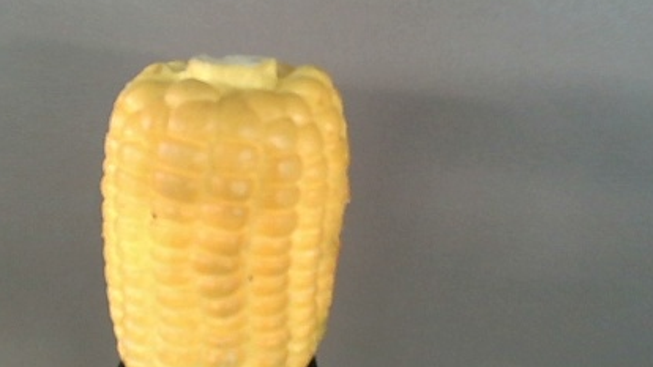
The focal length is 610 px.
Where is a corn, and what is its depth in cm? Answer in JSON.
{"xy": [226, 167], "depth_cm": 10.6}
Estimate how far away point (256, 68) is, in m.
0.118
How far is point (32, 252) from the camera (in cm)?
24.6
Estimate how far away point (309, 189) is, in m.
0.111
